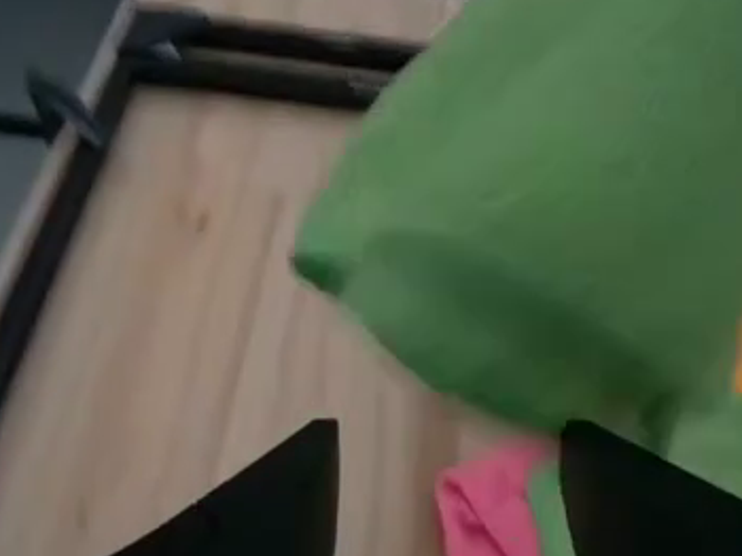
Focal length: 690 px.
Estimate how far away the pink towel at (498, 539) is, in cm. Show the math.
Physical size ≈ 4.9 cm
Opposite edges: (446, 542), (537, 537)
Apparent size = √((537 − 446)² + (542 − 537)²) = 91 px
Depth = focal length × physical size ÷ apparent size = 690 × 4.9 ÷ 91 = 37.2 cm
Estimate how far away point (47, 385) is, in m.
0.414
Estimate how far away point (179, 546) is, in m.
0.065
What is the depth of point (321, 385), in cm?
43.4
